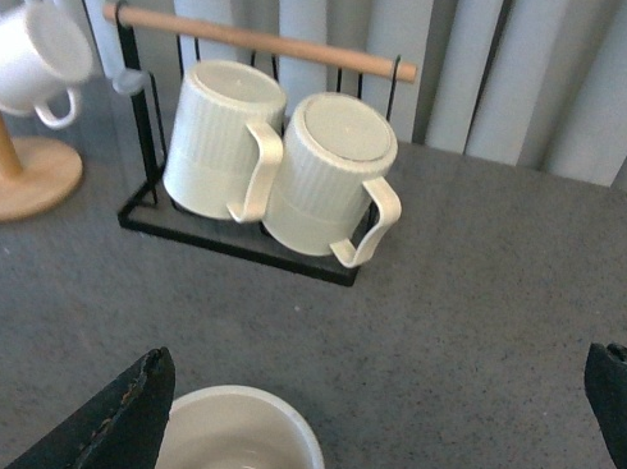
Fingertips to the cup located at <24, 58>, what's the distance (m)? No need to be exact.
My estimate: 0.42 m.
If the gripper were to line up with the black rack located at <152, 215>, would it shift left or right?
Left, that's it.
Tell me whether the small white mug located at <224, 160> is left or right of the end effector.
The answer is left.
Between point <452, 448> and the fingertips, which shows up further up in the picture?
The fingertips are further up in the picture.
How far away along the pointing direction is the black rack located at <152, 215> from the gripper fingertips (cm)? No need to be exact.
Approx. 37 cm.
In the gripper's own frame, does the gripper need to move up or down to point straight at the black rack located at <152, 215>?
To aim directly at the black rack located at <152, 215>, the end effector must shift, in its own frame, down.
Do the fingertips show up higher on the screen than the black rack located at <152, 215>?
No.
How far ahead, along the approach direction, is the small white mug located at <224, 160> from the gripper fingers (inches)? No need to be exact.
About 11 in.
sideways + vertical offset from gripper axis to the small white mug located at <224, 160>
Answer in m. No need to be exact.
Go 0.08 m to the left and 0.07 m down.
